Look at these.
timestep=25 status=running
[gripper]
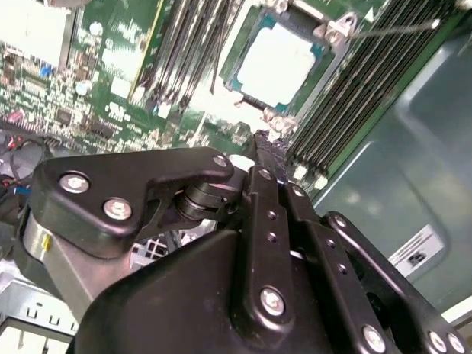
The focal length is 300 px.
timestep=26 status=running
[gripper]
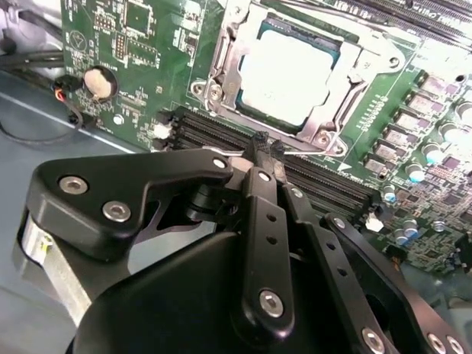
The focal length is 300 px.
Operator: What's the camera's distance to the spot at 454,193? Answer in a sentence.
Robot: The camera is separated from the spot at 454,193 by 0.178 metres.
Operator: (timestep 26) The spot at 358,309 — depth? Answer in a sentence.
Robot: The estimated depth of the spot at 358,309 from the camera is 0.071 metres.
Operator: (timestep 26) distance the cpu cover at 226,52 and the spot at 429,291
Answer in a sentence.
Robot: The real-world distance between the cpu cover at 226,52 and the spot at 429,291 is approximately 0.208 metres.
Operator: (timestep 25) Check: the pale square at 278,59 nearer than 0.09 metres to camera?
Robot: no
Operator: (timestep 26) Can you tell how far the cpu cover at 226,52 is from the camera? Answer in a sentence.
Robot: From where the picture was taken, the cpu cover at 226,52 is about 0.165 metres away.
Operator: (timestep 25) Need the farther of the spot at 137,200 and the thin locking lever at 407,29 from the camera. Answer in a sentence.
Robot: Measured from the camera, the farther of the spot at 137,200 and the thin locking lever at 407,29 is the thin locking lever at 407,29.
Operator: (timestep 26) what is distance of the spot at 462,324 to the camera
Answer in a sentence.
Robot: Looking through the camera, the spot at 462,324 is about 0.158 metres away.
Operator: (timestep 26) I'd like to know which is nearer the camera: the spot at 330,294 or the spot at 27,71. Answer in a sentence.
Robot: Of the two, the spot at 330,294 and the spot at 27,71, the one nearest the camera is the spot at 330,294.
